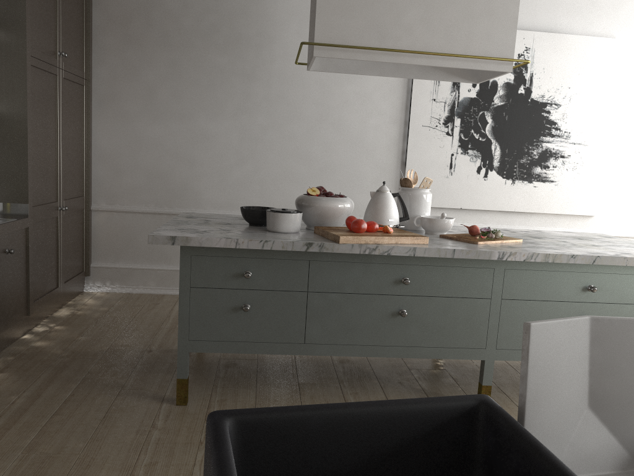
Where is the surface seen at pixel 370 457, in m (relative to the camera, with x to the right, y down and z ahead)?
(0.10, 0.41, 1.03)

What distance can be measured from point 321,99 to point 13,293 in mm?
2348

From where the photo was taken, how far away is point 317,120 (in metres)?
3.99

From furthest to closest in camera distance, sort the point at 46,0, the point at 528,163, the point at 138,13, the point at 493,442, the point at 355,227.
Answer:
the point at 528,163
the point at 138,13
the point at 46,0
the point at 355,227
the point at 493,442

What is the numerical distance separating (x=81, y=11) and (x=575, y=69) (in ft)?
11.5

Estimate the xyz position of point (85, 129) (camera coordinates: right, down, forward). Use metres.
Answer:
(-1.60, -0.75, 3.78)

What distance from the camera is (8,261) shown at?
2708mm

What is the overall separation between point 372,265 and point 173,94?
2.33 metres

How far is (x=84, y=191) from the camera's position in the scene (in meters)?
3.83

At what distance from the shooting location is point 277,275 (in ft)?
7.31

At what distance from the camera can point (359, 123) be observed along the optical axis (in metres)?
4.01

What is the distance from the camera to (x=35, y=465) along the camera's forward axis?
179 cm

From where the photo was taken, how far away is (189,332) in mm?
2230

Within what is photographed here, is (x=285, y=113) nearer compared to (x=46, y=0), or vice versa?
(x=46, y=0)

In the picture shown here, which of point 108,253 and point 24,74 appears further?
point 108,253

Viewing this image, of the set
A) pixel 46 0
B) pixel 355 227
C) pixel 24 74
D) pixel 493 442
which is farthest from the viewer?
pixel 46 0

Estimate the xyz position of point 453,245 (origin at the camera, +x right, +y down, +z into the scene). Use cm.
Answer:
(56, 3, 227)

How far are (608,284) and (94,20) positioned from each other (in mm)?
3536

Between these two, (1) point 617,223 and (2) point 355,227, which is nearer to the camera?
(2) point 355,227

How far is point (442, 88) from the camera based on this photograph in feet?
13.1

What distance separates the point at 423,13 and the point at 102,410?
214cm

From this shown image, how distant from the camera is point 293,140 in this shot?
3993mm

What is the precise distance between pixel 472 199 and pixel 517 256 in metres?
1.99
